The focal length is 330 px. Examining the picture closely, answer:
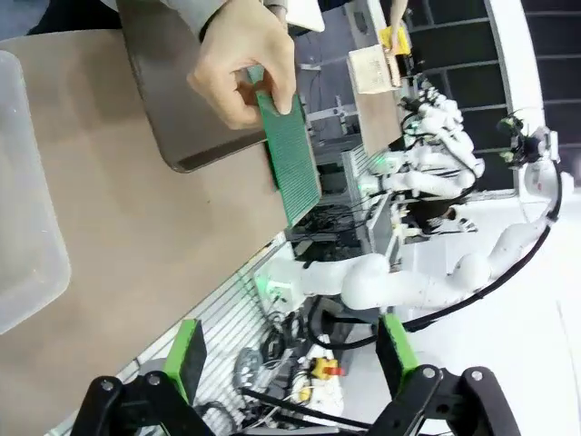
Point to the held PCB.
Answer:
[290, 154]

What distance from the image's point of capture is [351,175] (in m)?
2.005

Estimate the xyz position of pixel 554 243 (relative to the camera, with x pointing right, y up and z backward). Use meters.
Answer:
(3.832, -0.325, -3.665)

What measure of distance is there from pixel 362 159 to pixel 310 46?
192.1 cm

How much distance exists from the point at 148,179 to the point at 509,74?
20.344 feet

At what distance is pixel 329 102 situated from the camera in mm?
3673

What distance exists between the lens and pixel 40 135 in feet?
1.272

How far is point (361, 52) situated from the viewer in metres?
1.647

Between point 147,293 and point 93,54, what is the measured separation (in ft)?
1.501

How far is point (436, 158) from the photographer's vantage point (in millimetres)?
2394

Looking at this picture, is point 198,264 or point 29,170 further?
point 198,264

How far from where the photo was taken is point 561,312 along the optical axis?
263.5cm

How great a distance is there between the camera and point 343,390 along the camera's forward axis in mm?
2752

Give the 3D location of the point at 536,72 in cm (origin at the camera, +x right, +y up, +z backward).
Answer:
(434.0, 263.4, -416.2)

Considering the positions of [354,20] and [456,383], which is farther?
[354,20]

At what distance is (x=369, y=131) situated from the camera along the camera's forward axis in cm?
188.4

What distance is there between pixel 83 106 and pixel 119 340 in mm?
409

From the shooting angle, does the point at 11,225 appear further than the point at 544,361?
No
